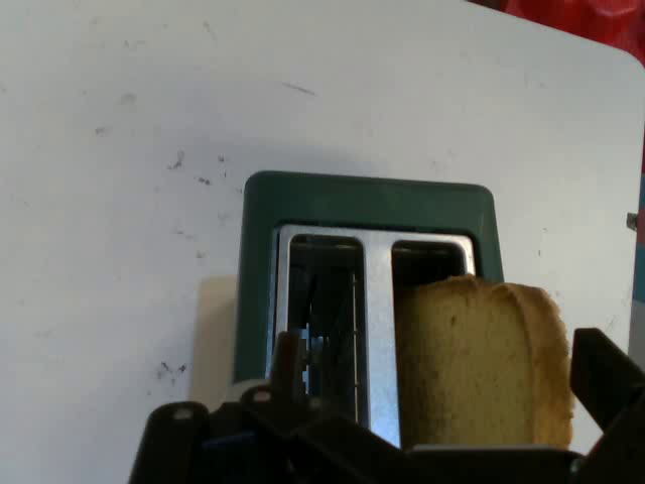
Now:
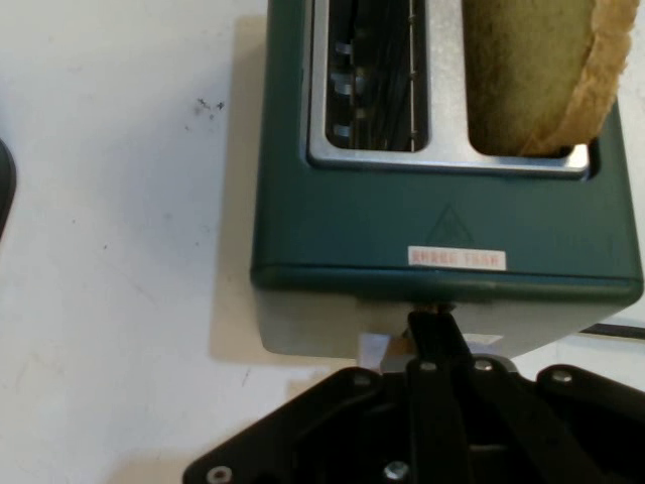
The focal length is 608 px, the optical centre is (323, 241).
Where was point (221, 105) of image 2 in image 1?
[183, 368]
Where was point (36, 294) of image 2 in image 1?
out of view
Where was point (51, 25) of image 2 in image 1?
[25, 288]
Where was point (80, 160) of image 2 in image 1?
[43, 430]
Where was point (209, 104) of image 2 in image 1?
[171, 367]
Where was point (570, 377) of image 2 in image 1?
out of view
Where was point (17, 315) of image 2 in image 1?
out of view
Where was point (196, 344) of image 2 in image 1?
out of view
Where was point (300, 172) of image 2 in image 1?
out of view
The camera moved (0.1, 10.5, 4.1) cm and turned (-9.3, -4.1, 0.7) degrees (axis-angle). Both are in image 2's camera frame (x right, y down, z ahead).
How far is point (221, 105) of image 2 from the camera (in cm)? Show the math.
In image 1: (183, 368)
Lens distortion: small
Corrected for the turn = (183, 368) rotated by (9.3, 4.1, -0.7) degrees = (231, 268)
Disparity in y = 268 - 105 = 163 px
Pixels from centre = 268 - 241 = 27 px
Depth = (focal length · move down - pixels from centre · move ahead) / disparity = (608 · 10.5 - 27 · 4.1) / 163 = (6384 - 110.7) / 163 = 6273.3 / 163 = 38.5 cm
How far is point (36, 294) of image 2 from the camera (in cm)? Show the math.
In image 1: out of view, so can't triangulate
Depth ≈ 34.6 cm
